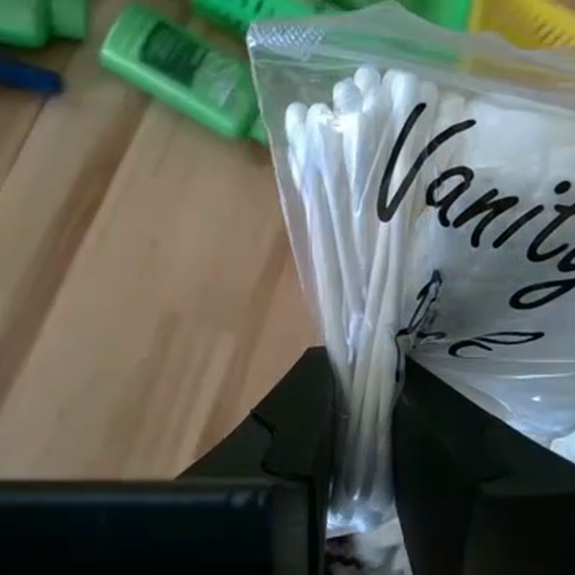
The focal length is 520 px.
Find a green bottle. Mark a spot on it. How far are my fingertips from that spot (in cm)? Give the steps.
Where the fingertips would meet: pixel (352, 381), depth ≈ 11.0 cm
Green bottle: pixel (152, 53), depth ≈ 25.6 cm
Forward = object depth - fingertip depth = 25.6 - 11.0 = 14.6 cm
Right of the fingertips ≈ -8.5 cm
Down from the fingertips ≈ -13.7 cm
Straight-line distance = √(forward² + right² + down²) = √(14.6² + (-8.5)² + (-13.7)²) = 21.8 cm
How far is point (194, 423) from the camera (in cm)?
25.3
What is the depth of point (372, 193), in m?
0.083
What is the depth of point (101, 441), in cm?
23.7
